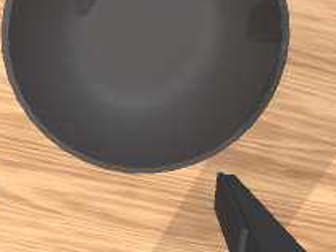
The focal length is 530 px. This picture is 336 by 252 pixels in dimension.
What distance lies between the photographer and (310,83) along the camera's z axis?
267 millimetres

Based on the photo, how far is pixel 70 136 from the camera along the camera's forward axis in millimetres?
239

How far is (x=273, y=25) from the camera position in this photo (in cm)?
22.7

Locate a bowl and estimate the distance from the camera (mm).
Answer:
(146, 33), 246 mm

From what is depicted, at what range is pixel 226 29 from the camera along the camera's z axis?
24.5cm

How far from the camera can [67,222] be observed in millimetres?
286

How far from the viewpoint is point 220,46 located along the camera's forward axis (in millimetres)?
249
